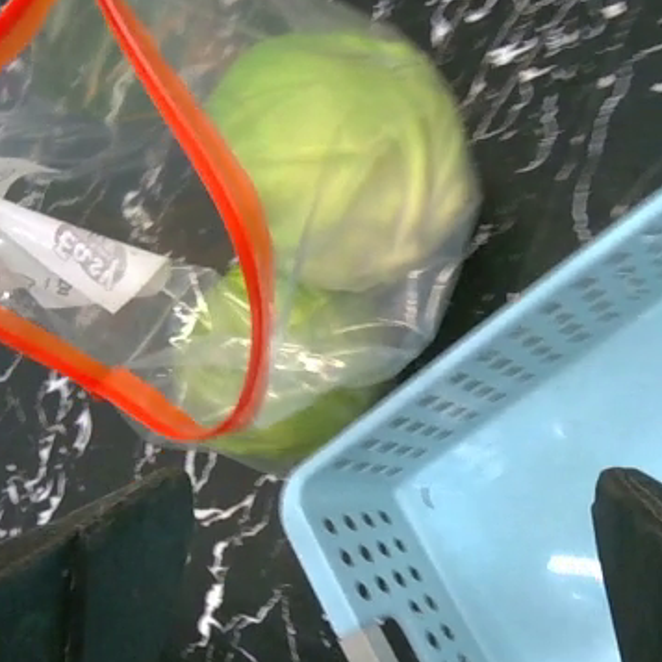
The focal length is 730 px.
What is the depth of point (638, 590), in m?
0.12
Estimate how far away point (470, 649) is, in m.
0.33
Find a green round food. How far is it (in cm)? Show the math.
Position in the image: (343, 130)
Opposite edges: (297, 34), (407, 269)
Size in pixels = √((407 - 297)² + (269 - 34)²) = 259 px
True size ≈ 9.4 cm
Distance from the camera = focal length · true size / size in pixels = 730 · 9.4 / 259 = 26.5 cm
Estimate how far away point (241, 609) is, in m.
0.39
